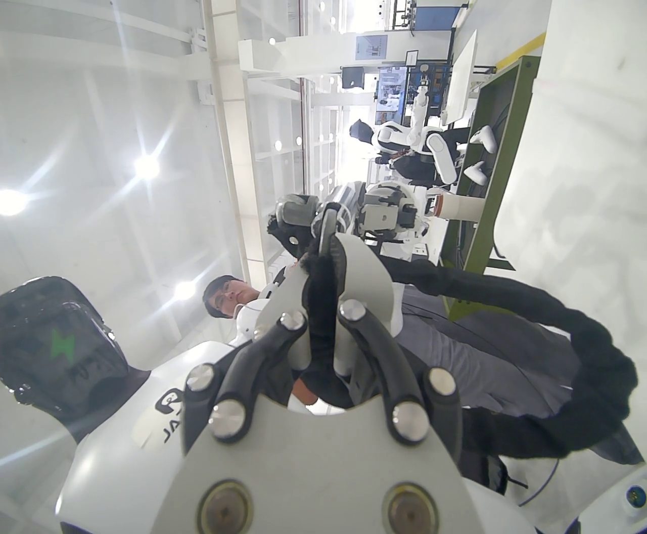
<question>Can you see whether pixel (60, 131) or pixel (336, 462) is farther from the camera?</question>
<answer>Pixel (60, 131).</answer>
<question>Estimate the distance between the camera and pixel (91, 257). (Unit: centimeters)</question>
<answer>About 266.7 cm.</answer>
<question>Tell me which of pixel (400, 408) and pixel (559, 150) sits nearer to the lens.</question>
<answer>Pixel (400, 408).</answer>
<question>Give the 3D distance separating pixel (91, 257) and pixel (336, 462). (Unit: centimeters)</question>
<answer>About 372.8 cm.</answer>
<question>Could you estimate how far pixel (311, 422) is from the camera, in centimeters?</question>
<answer>About 6.1 cm.</answer>
<question>How much distance separates the camera from pixel (70, 109), in centimeters?</question>
<answer>About 223.3 cm.</answer>
<question>How long would a straight line from pixel (400, 408) to pixel (559, 150) be, in centimeters?</question>
<answer>About 48.5 cm.</answer>
